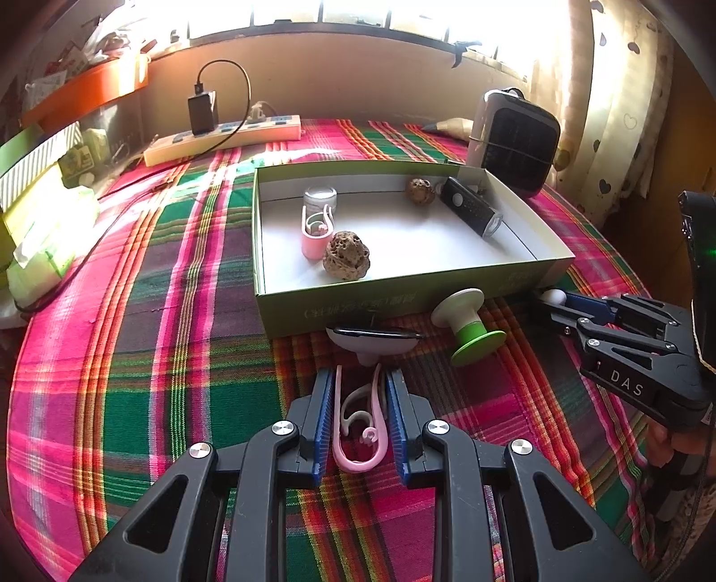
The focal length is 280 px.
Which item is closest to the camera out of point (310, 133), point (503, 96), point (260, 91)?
point (503, 96)

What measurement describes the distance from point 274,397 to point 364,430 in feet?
0.156

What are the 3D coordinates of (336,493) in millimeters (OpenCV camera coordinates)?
(-9, 83, 100)

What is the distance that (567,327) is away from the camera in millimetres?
134

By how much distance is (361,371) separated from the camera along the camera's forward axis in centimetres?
13.9

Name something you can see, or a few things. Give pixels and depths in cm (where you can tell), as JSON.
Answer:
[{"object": "curtain", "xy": [618, 112]}, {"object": "green-and-white spool", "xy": [470, 327], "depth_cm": 13.5}, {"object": "pink wire-like clip", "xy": [359, 466]}, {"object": "green box", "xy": [403, 307], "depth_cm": 15.3}]

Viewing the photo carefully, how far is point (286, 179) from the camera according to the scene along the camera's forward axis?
216 millimetres

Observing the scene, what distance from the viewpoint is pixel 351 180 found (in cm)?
23.5

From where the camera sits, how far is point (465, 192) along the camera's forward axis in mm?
227

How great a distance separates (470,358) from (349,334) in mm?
69

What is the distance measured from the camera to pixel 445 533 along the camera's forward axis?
0.135ft

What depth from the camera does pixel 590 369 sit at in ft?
0.338

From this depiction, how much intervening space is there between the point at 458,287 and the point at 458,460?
0.111 meters

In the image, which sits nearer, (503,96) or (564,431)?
(564,431)

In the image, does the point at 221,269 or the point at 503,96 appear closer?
the point at 221,269

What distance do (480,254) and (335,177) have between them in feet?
0.469

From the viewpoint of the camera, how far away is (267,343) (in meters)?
0.143

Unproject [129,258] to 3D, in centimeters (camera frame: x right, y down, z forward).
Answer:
(-19.4, -3.9, 17.3)
